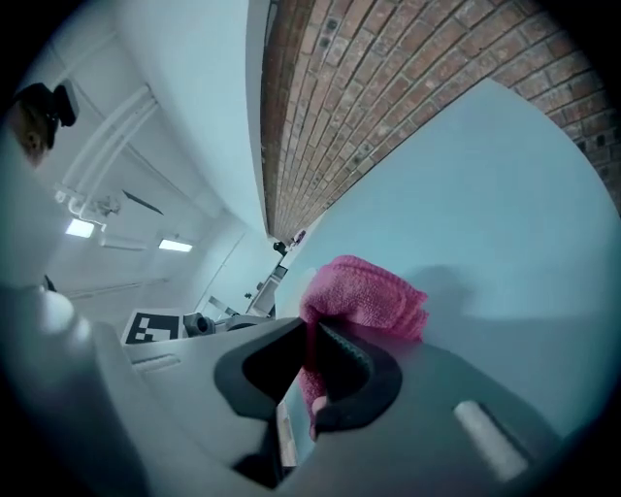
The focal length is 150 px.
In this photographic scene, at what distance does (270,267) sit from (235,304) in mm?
1656

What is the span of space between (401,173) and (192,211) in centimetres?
410.4

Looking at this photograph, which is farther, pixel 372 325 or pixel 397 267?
pixel 397 267

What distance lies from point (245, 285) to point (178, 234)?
236.9cm

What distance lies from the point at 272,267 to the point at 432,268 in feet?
14.635

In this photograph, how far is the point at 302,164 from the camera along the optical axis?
88.2 cm

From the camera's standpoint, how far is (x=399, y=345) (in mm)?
62

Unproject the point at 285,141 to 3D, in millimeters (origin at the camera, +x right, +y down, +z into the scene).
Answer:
(-166, -628, 762)

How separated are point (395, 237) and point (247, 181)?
4.701ft

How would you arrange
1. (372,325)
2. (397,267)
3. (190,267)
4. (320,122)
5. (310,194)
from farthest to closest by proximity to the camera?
(190,267), (310,194), (320,122), (397,267), (372,325)

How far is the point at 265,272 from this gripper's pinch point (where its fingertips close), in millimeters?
4499

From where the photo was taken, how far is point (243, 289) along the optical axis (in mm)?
4183

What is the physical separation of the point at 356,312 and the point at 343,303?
10 mm

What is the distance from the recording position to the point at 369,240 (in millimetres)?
288

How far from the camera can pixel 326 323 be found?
0.095m

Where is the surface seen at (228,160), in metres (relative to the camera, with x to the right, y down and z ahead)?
(-0.751, -0.754, 1.082)

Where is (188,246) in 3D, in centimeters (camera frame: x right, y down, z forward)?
(-331.7, 0.3, 320.9)

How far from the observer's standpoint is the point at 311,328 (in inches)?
3.88

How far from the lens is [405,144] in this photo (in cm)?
40.4

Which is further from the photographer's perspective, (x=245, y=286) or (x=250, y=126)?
(x=245, y=286)

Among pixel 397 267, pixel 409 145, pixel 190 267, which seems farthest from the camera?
pixel 190 267

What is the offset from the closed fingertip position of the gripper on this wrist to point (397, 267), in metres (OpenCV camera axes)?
(0.117, -0.025, 0.070)

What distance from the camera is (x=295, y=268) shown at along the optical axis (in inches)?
32.30

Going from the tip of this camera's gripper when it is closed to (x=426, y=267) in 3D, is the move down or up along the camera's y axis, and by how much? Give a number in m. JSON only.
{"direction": "up", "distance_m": 0.030}

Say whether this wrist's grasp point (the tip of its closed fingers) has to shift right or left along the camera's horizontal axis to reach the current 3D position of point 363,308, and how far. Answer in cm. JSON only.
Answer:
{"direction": "right", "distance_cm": 3.9}

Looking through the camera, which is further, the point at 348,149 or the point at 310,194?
the point at 310,194

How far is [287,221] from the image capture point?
2.212 metres
